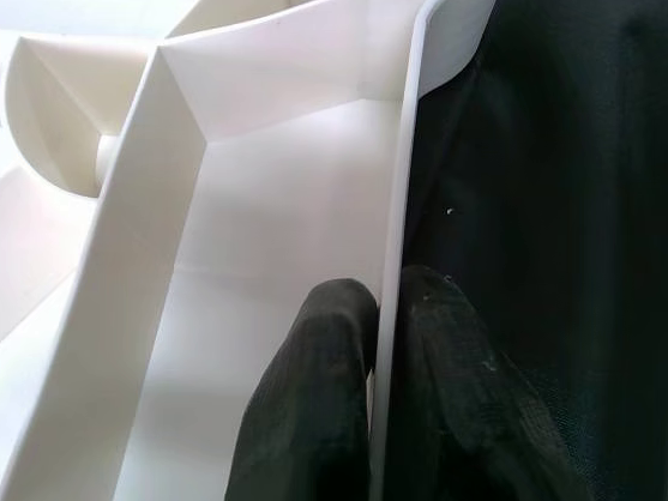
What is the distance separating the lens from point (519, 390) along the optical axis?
0.198 ft

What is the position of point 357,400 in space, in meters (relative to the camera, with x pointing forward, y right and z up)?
(0.061, 0.003, -0.019)

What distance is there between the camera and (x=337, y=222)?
0.135 meters

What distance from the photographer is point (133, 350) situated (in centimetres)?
11.7

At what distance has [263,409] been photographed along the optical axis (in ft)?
0.210

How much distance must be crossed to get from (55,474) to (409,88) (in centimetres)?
10.2

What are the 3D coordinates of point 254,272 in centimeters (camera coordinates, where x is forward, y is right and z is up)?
(13.3, -2.2, -0.6)

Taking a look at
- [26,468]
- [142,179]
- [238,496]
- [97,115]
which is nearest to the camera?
[238,496]

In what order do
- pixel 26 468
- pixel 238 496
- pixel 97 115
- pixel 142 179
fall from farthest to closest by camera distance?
1. pixel 97 115
2. pixel 142 179
3. pixel 26 468
4. pixel 238 496

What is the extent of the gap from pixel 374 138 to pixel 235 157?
0.045m

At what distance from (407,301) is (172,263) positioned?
0.267ft

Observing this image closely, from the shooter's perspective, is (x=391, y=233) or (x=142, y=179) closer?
(x=391, y=233)

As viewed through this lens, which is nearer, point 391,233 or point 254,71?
point 391,233

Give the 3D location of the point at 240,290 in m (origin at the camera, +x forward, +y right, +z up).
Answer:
(0.130, -0.025, -0.011)

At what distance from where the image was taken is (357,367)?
0.067 meters

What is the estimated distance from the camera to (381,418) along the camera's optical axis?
7.1cm

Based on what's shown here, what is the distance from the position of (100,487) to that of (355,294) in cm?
7.6

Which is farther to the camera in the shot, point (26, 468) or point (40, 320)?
point (40, 320)

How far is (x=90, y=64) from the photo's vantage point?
0.445 ft

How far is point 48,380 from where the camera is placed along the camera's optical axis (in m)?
0.086

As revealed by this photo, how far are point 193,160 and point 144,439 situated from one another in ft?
0.264

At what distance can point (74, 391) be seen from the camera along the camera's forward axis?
0.311 feet
